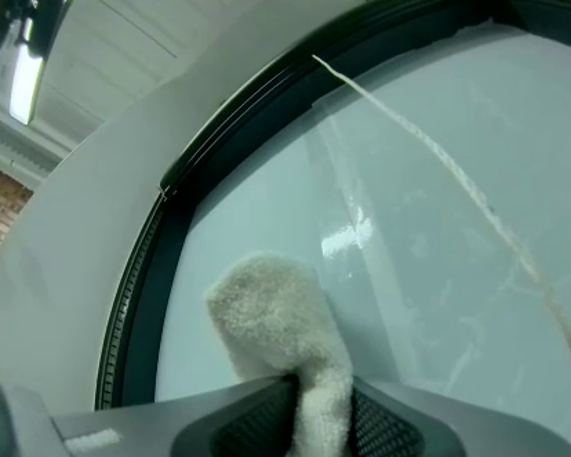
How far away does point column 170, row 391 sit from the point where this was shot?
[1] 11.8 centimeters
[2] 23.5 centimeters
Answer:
[2]
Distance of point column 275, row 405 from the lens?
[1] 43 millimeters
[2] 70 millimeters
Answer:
[2]
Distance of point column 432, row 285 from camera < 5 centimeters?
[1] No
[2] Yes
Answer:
[1]
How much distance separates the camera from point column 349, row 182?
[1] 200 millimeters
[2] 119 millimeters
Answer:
[1]
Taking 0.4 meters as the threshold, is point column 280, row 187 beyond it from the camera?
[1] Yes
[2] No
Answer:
[2]
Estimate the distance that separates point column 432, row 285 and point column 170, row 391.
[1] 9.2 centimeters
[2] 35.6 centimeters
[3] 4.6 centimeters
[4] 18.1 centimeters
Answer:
[2]
